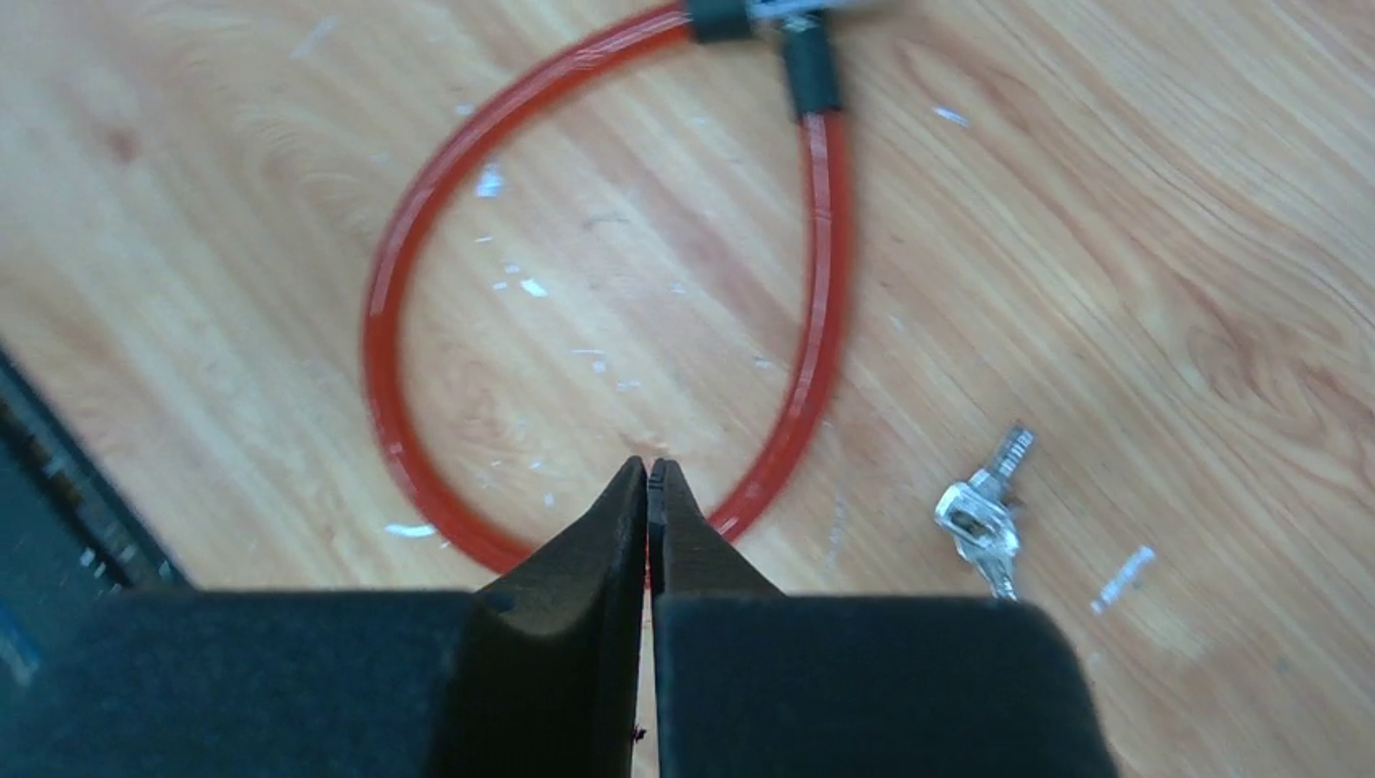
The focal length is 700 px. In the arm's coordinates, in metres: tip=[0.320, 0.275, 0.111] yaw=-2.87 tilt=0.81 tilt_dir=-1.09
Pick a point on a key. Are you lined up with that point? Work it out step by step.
Key: at (976, 517)
Going straight down, the gripper lands at: (726, 420)
Error right in the picture ≈ 0.083 m
Error up in the picture ≈ -0.029 m
Picture right, in the arm's axes = (cos(yaw), sin(yaw)) = (cos(-2.87), sin(-2.87)) = (-0.963, -0.268)
Picture up, in the arm's axes = (-sin(yaw), cos(yaw)) = (0.268, -0.963)
Move = error right × picture right + error up × picture up = 0.083 × (-0.963, -0.268) + (-0.029) × (0.268, -0.963) = (-0.088, 0.006) m
Goal = tip + move = (0.320, 0.275) + (-0.088, 0.006) = (0.232, 0.281) m
Distance to move = √((-0.088)² + 0.006²) = 0.088 m
Lined up (within 0.02 m)? 0.088 ≥ 0.02, so no
